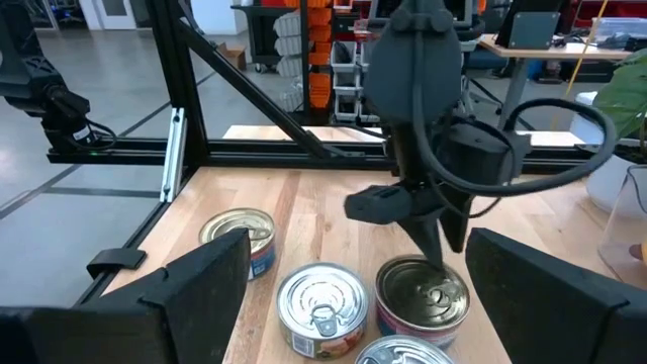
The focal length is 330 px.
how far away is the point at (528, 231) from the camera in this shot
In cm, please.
43.1 cm.
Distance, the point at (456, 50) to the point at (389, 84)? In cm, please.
4.6 cm.
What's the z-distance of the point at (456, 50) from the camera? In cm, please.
20.4 cm.
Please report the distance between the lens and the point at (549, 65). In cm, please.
343.0 cm.
